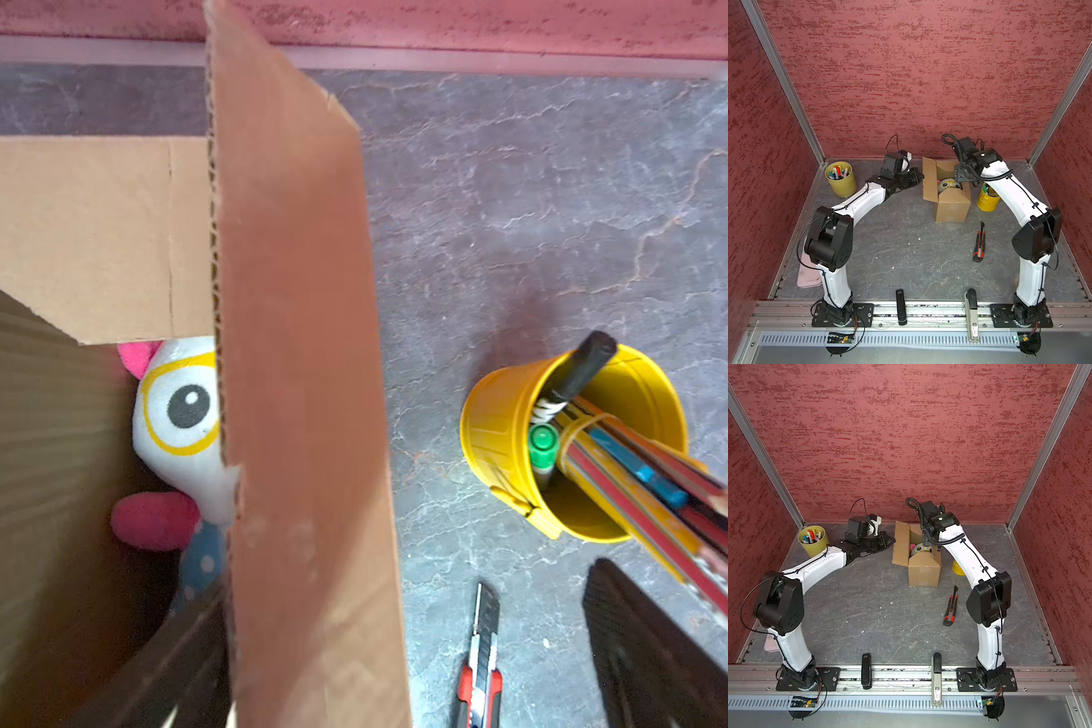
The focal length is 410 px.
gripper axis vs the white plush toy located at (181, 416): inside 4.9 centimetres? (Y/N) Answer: N.
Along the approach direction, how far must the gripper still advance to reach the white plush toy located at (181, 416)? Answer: 11.2 centimetres.
